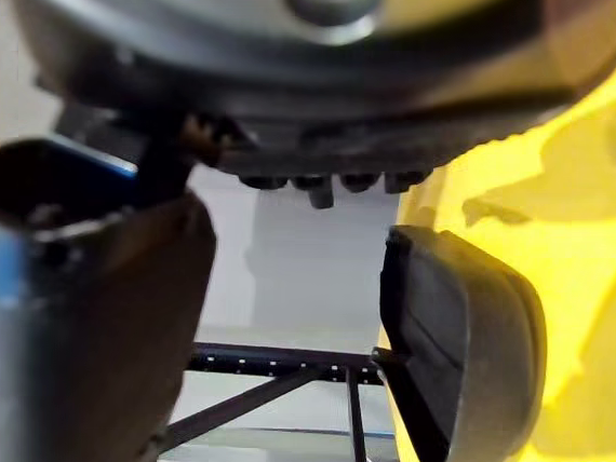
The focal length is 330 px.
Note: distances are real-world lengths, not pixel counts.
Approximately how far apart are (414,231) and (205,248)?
0.761 ft

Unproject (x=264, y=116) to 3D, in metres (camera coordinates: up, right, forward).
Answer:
(0.018, -0.007, 0.053)

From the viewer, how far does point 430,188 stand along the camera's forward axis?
365mm

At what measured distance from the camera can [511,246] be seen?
0.207 meters

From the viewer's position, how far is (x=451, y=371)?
0.671ft

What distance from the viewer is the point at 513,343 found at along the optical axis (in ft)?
0.479

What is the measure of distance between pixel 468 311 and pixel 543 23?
0.414ft

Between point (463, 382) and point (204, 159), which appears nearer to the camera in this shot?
point (204, 159)

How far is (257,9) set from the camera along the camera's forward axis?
42mm

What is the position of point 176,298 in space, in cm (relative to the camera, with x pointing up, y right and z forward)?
(-1.3, -2.5, 6.1)

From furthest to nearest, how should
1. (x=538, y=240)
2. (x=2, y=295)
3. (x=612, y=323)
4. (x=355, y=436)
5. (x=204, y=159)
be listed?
(x=355, y=436) > (x=538, y=240) > (x=612, y=323) > (x=204, y=159) > (x=2, y=295)

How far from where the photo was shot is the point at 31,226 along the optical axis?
39 mm

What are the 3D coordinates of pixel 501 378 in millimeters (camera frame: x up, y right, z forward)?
(-65, 86, 143)

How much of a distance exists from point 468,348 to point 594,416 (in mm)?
57

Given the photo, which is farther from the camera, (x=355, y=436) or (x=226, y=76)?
(x=355, y=436)

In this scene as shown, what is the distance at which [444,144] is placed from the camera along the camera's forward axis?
6.6 centimetres

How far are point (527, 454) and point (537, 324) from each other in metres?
0.066

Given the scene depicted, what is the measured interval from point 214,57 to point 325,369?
610 mm

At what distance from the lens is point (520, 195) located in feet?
0.672

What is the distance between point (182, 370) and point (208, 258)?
26mm

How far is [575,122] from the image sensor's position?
167 millimetres

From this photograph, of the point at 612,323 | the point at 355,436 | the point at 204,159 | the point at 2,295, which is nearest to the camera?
the point at 2,295

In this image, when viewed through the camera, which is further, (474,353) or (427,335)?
(427,335)
